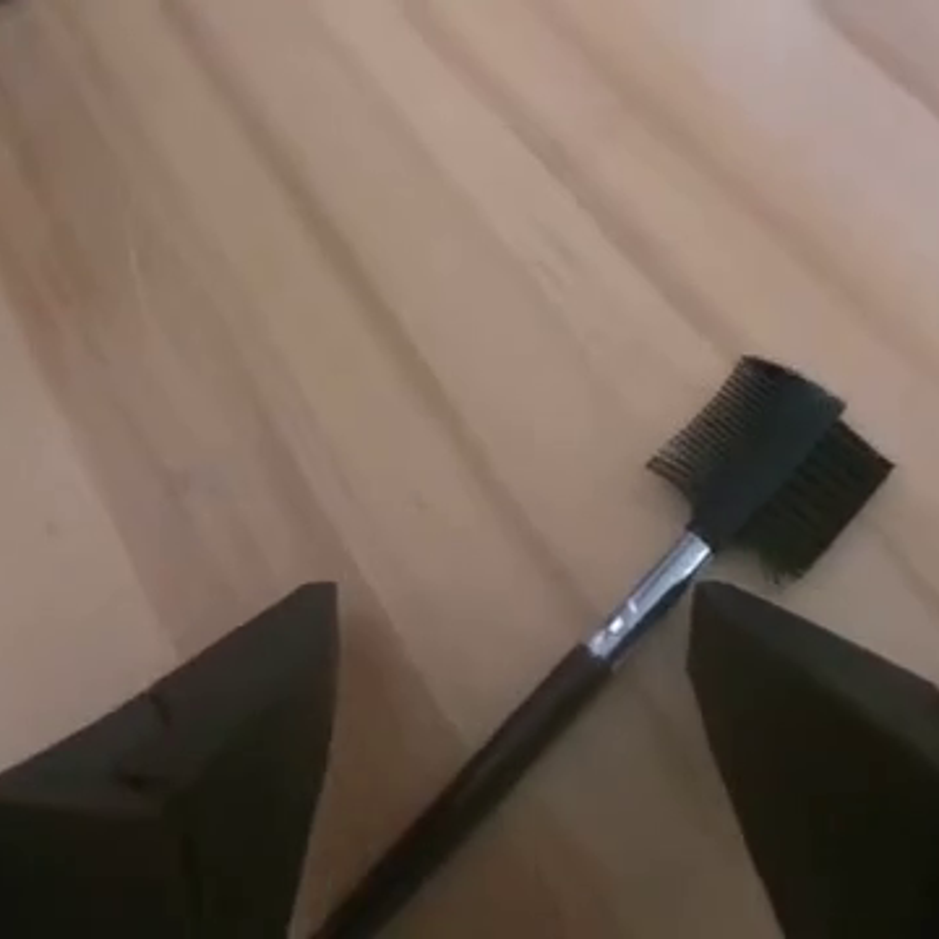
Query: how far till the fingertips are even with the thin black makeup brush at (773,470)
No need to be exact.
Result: 9 millimetres.
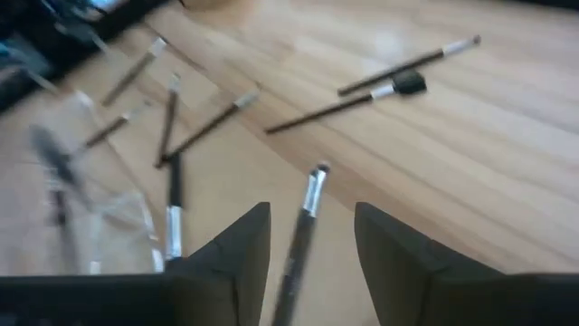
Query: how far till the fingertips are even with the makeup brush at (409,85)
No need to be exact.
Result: 175 millimetres.
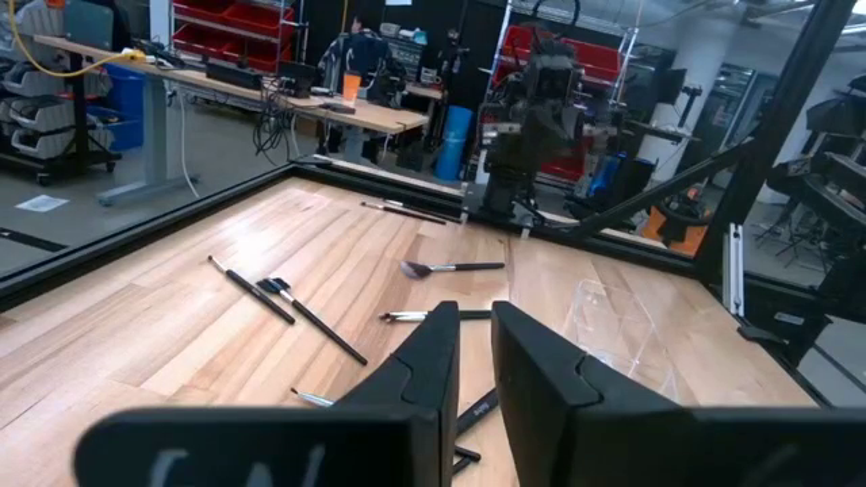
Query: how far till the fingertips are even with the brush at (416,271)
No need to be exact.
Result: 400 millimetres.
